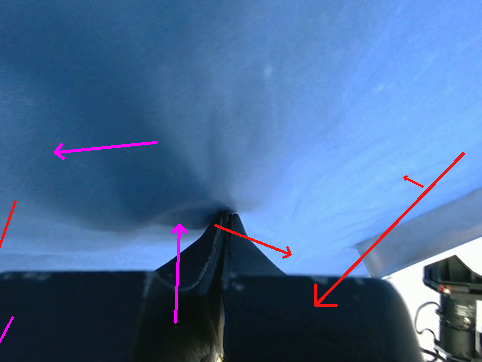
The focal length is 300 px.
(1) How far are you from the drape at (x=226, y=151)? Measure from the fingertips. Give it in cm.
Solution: approximately 5.6 cm
